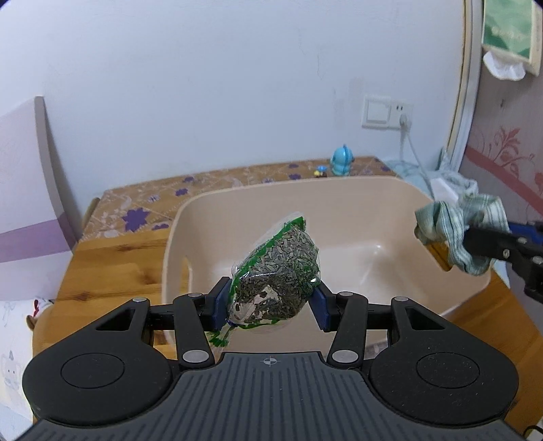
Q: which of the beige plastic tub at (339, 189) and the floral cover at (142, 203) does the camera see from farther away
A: The floral cover
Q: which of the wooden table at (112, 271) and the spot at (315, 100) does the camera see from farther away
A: The spot at (315, 100)
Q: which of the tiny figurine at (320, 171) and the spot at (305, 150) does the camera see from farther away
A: The spot at (305, 150)
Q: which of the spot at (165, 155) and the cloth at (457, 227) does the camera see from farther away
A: The spot at (165, 155)
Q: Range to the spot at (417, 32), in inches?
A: 17.9in
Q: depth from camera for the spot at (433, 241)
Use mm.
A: 156mm
